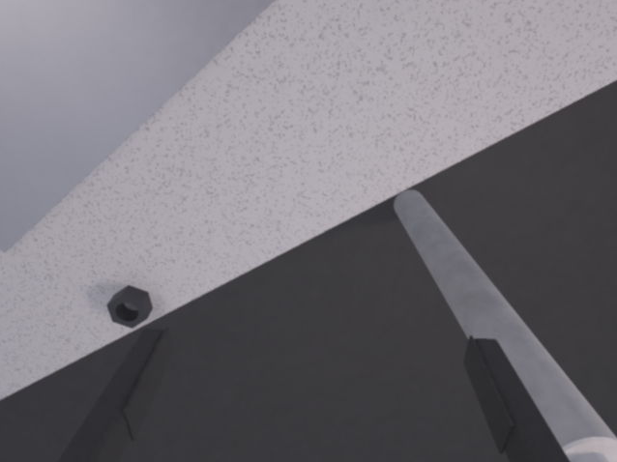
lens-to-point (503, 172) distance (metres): 1.178
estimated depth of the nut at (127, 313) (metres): 0.379
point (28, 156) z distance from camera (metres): 0.319
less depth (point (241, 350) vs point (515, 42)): point (515, 42)
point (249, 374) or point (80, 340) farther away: point (249, 374)
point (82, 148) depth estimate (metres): 0.318
